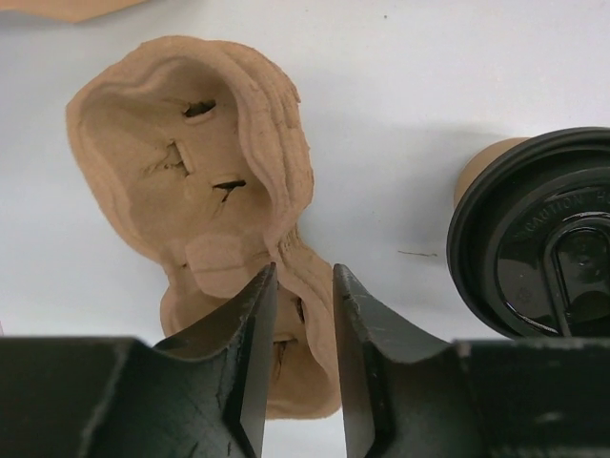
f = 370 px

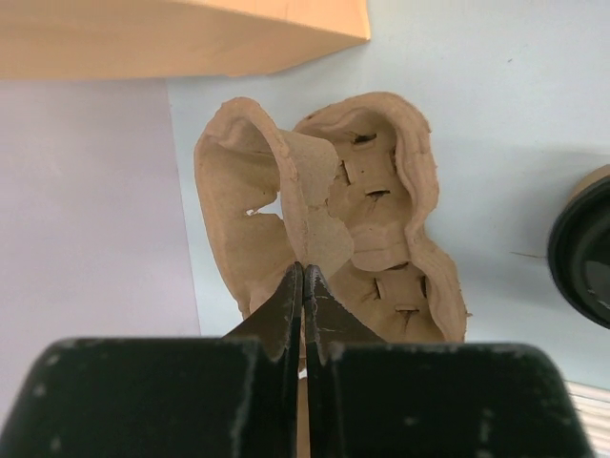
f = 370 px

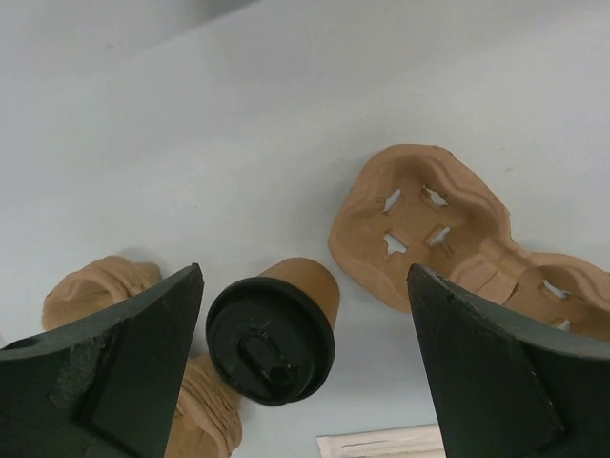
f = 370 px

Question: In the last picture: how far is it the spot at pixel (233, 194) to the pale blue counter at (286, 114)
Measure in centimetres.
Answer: around 8.2 cm

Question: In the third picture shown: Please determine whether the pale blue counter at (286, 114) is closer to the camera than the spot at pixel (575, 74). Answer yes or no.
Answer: no

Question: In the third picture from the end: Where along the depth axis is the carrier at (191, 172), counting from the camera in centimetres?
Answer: around 21.8 cm

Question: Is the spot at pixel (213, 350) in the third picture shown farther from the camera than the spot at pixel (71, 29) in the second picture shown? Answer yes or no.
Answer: yes

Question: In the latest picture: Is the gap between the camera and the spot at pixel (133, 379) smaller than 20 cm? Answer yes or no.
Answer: yes

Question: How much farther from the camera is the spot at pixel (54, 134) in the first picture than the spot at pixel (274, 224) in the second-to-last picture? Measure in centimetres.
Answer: 6.8 cm

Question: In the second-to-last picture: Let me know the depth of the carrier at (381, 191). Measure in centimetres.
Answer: around 29.1 cm

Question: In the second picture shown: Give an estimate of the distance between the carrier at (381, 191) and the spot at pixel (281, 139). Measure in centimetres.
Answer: around 16.4 cm

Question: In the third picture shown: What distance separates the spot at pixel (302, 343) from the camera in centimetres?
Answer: around 22.1 cm

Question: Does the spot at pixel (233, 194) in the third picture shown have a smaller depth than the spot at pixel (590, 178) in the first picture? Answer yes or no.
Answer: no

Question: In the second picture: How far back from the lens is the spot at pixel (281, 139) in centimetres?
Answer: around 14.2 cm

